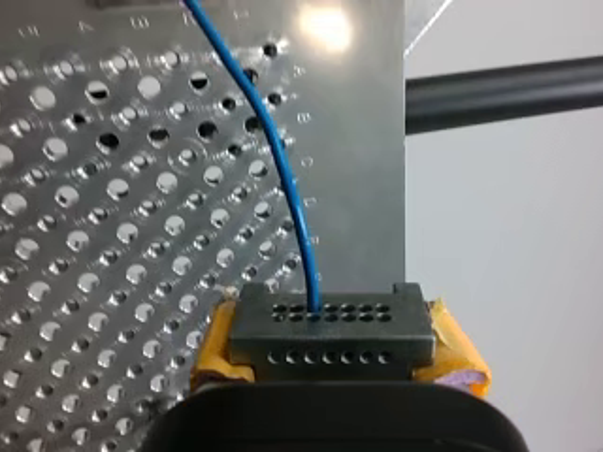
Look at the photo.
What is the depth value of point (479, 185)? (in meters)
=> 1.051
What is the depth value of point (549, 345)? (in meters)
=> 1.257
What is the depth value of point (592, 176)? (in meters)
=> 1.130
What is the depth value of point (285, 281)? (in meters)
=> 0.278
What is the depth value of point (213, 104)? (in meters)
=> 0.241
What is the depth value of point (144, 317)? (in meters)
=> 0.266
